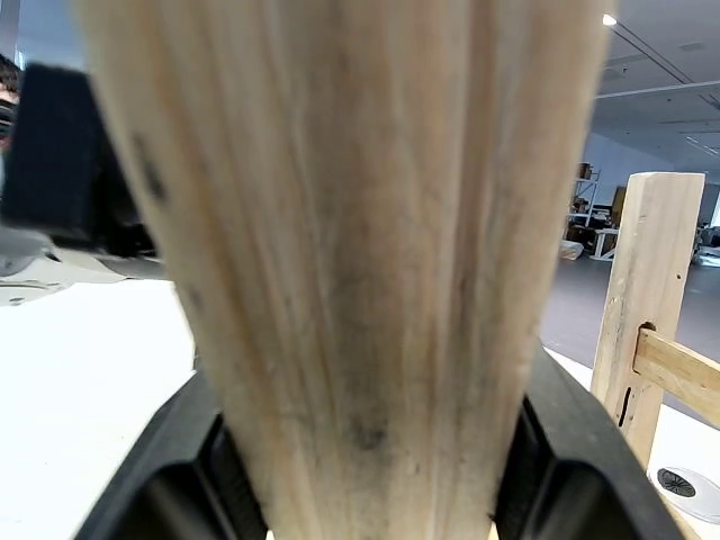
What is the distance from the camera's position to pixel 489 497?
0.064m

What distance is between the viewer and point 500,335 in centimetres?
5.2

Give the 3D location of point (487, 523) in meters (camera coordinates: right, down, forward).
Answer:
(0.023, 0.048, 0.069)

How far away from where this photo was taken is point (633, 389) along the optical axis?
0.738ft

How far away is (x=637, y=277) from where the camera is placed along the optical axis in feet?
0.683

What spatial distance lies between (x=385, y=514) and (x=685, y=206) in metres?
0.245

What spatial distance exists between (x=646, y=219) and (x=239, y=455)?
24.3 centimetres

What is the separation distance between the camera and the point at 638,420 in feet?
0.775

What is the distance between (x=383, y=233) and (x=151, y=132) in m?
0.031

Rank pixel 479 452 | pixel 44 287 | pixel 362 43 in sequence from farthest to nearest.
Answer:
1. pixel 44 287
2. pixel 479 452
3. pixel 362 43

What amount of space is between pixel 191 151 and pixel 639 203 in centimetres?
24.1

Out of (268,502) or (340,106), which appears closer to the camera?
(340,106)

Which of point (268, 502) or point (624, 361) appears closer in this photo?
point (268, 502)

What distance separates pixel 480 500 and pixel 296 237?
0.059m

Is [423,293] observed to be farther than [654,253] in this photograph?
No

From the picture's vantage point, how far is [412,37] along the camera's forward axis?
3.8cm

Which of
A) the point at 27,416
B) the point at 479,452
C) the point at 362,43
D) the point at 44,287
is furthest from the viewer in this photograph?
the point at 27,416

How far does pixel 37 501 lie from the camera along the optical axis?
8.90 inches

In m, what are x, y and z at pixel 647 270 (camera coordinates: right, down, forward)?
(0.167, -0.010, 0.208)

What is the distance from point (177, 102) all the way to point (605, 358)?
265mm

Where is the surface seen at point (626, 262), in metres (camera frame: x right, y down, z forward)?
(0.154, -0.015, 0.209)

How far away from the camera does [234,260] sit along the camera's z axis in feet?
0.155

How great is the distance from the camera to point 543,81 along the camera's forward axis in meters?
0.040
